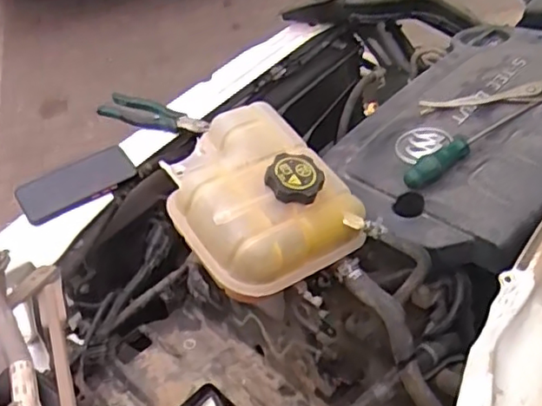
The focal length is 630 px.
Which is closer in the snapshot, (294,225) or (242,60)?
(294,225)

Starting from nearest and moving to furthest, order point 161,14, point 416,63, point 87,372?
point 87,372 < point 416,63 < point 161,14

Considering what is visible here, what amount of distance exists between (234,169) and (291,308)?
0.553 feet

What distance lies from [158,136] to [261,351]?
36.2 centimetres

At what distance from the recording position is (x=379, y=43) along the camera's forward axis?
134.9 centimetres

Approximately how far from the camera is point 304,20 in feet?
3.880

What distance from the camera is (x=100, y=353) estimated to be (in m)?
0.849

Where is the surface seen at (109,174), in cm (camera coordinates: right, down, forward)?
(-23.3, -4.1, 90.5)

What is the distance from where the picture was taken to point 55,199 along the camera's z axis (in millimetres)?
898

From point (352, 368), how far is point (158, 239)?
362 millimetres

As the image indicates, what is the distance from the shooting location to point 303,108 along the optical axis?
1223 mm

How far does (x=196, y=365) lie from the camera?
0.845m

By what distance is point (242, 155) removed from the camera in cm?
72.6

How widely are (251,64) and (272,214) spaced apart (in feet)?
1.695

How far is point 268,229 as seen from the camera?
0.657 meters

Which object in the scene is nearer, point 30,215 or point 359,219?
point 359,219

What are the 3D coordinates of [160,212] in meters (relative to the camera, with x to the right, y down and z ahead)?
(-0.181, 0.016, 1.024)

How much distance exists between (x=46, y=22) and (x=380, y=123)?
2.037 m

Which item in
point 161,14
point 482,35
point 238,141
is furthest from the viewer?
point 161,14

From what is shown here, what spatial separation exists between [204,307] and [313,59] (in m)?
0.547

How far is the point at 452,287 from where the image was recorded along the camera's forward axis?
80.2 cm

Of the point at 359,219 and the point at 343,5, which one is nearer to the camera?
the point at 359,219

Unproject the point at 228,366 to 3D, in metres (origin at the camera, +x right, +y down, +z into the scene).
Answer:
(-0.056, 0.217, 0.834)
